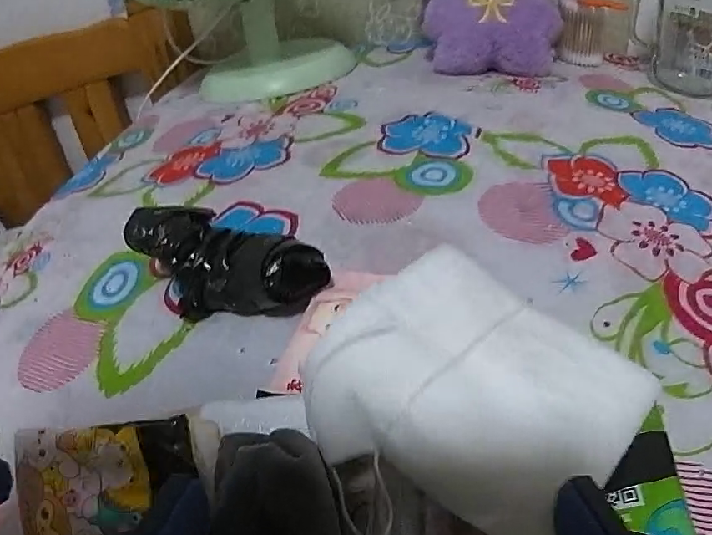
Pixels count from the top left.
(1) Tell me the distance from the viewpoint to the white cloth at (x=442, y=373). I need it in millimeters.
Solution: 134 millimetres.
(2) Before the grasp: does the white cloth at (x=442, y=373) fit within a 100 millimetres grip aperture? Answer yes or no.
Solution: Yes.
